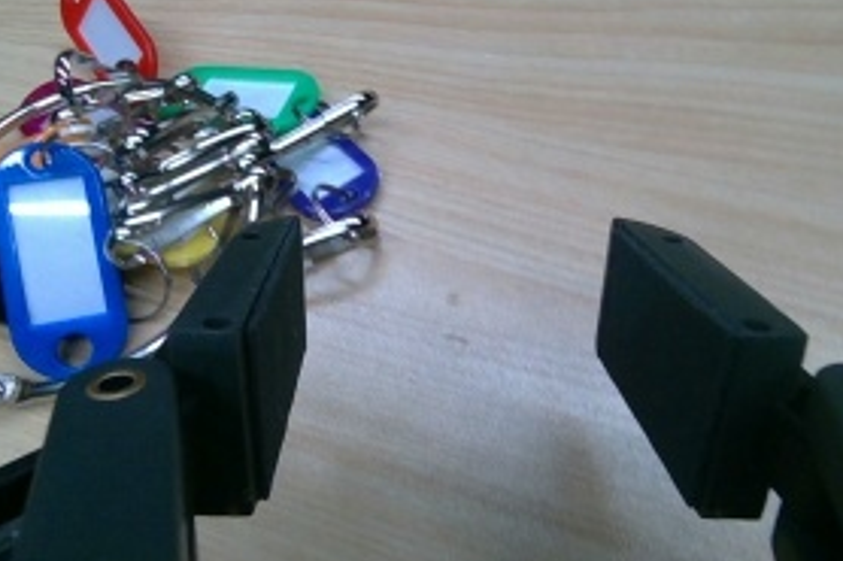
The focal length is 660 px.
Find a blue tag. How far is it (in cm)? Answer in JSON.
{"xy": [62, 289], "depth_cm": 12.9}
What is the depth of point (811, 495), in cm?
6.6
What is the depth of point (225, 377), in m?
0.070
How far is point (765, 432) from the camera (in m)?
0.073
